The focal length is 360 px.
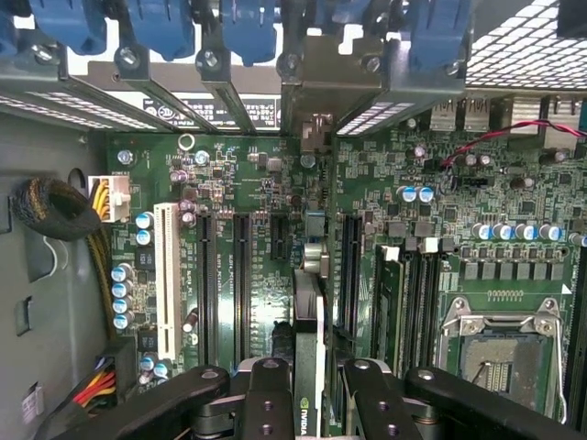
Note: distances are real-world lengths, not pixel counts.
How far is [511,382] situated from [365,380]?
0.179 metres

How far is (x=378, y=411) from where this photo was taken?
8.0cm

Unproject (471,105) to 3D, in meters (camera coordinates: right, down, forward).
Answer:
(0.091, -0.060, 0.182)

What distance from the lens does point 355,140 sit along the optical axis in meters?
0.201

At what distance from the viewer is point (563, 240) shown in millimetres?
212

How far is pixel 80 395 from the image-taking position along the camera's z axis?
6.58 inches

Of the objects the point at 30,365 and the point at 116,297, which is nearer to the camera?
the point at 30,365

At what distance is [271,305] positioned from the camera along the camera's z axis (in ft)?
0.688

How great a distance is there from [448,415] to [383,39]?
0.095 metres

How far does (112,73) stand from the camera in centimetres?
9.7

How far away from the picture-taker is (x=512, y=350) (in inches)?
8.55

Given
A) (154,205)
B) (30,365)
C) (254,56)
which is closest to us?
(254,56)

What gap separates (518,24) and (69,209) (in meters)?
0.172

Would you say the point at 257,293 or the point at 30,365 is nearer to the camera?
the point at 30,365

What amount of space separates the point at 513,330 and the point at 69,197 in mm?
251

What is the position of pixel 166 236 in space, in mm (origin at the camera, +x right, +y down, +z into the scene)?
(-67, 6, 193)

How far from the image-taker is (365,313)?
212 mm
